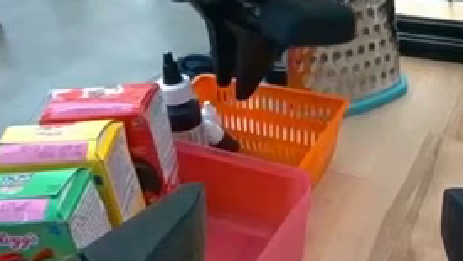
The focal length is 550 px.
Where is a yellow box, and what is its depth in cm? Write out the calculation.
Position in the image: (81, 143)
Opposite edges: (8, 129), (138, 183)
Apparent span = √((138 − 8)² + (183 − 129)²) = 141 px
True span ≈ 8.4 cm
Depth = focal length × true span ÷ apparent span = 550 × 8.4 ÷ 141 = 32.8 cm
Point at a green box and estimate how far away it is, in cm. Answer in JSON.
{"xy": [19, 219], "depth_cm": 26.8}
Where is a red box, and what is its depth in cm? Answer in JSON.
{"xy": [130, 105], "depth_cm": 34.9}
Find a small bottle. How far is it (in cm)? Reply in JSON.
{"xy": [182, 106], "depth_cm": 42.8}
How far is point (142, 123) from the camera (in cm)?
34.9
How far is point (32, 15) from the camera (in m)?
3.226
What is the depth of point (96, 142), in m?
0.313
